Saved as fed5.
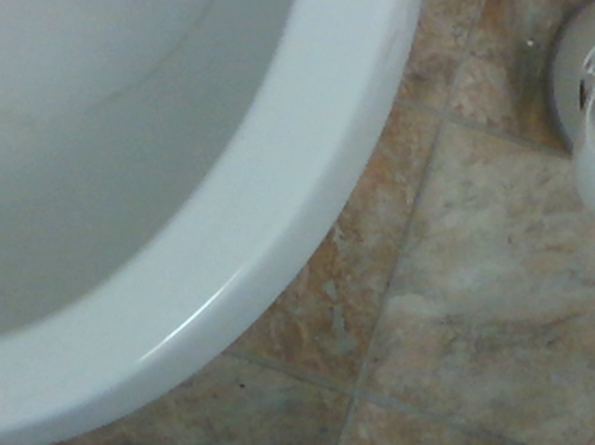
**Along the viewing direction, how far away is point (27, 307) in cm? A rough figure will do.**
~56 centimeters

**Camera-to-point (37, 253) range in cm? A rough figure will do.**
~62 centimeters

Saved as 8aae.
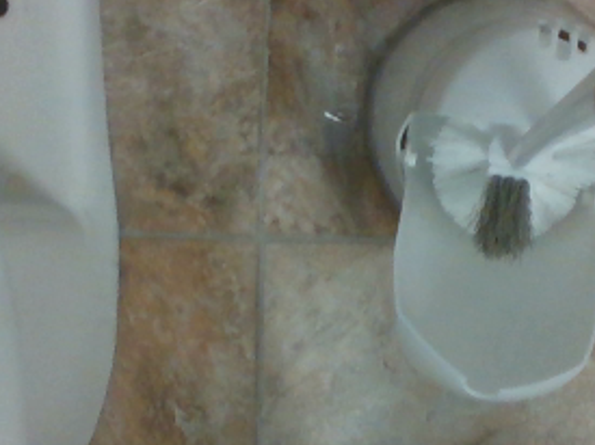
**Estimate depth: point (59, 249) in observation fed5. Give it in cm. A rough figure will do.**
~62 centimeters

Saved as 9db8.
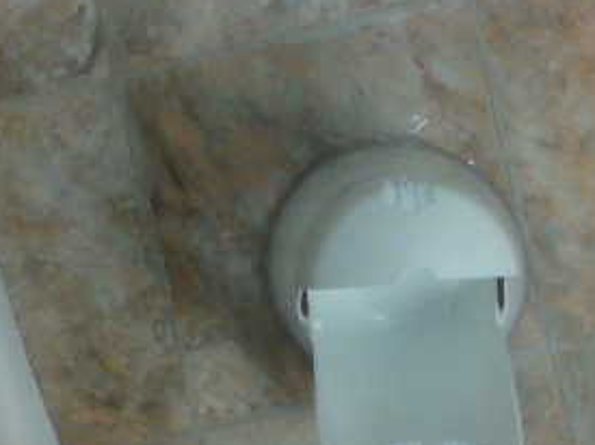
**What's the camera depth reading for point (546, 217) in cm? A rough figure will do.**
~71 centimeters

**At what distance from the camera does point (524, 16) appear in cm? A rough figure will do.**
~71 centimeters

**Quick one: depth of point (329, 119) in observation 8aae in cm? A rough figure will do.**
~69 centimeters

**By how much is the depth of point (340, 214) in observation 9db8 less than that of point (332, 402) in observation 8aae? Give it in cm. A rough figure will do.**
15 centimeters

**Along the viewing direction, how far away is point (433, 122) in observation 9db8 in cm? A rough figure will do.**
~71 centimeters

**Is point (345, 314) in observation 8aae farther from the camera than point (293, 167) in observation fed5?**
yes

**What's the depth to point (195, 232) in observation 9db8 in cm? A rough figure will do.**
~72 centimeters

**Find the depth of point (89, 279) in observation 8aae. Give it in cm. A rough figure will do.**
~68 centimeters

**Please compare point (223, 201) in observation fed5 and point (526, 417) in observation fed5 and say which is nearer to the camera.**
point (223, 201) in observation fed5

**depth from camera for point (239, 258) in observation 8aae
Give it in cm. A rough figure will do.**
~70 centimeters

